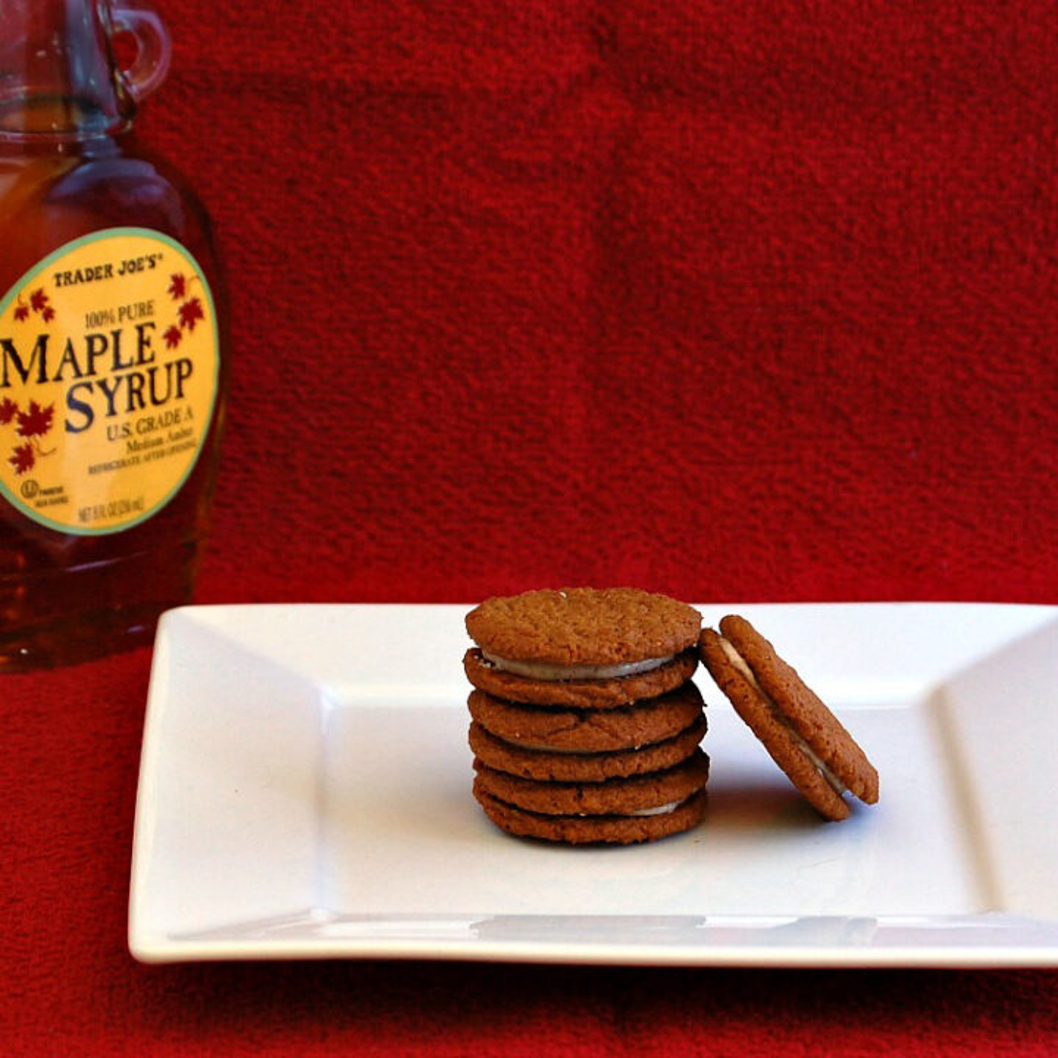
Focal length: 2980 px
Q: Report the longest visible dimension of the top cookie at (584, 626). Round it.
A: 6 cm
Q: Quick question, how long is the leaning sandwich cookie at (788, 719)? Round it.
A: 6 cm
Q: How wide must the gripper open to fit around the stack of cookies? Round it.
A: 6 cm
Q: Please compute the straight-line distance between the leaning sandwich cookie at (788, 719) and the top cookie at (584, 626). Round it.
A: 6 cm
